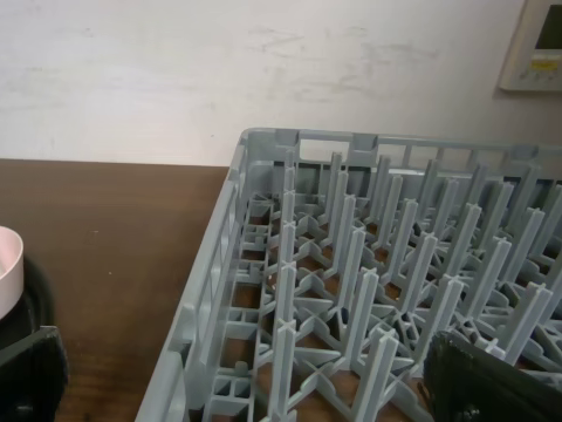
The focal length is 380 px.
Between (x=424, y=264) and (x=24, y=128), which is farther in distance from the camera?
(x=24, y=128)

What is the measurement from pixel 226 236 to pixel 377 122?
38.3 cm

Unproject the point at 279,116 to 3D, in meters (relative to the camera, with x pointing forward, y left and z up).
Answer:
(0.582, 0.004, 0.144)

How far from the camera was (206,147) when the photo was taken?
601mm

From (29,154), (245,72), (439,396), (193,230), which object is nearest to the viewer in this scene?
(439,396)

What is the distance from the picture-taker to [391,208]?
0.437 m

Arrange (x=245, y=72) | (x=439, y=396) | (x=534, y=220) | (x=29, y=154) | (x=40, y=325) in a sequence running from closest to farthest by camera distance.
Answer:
(x=439, y=396), (x=40, y=325), (x=534, y=220), (x=245, y=72), (x=29, y=154)

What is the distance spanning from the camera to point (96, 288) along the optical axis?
1.150 ft

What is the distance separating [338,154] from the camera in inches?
17.99

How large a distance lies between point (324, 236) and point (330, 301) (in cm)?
11.2

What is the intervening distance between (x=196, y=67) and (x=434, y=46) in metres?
0.336

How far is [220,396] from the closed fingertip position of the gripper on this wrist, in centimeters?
17.6

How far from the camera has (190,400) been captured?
0.676 ft

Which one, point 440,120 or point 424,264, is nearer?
point 424,264

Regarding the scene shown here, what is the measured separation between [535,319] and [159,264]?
32.4 centimetres

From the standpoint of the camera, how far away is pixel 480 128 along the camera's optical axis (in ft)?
1.981

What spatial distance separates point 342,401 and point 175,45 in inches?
19.29

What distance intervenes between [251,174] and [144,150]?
0.227 meters

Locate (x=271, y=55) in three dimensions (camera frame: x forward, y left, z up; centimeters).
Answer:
(53.9, 1.5, 22.1)

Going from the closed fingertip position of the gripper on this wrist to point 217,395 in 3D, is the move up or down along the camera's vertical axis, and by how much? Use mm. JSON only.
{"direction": "down", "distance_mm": 87}

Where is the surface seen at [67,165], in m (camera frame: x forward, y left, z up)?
(0.586, 0.348, 0.074)

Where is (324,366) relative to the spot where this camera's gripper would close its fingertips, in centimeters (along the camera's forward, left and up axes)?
(18.4, -4.0, -7.8)

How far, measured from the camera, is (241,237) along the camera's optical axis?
0.399m

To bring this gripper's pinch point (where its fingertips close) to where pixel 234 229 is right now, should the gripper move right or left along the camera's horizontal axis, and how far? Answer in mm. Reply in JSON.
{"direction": "left", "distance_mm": 33}

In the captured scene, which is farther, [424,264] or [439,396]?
[424,264]

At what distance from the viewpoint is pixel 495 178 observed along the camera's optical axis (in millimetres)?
460

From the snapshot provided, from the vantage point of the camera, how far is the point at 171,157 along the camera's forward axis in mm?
606
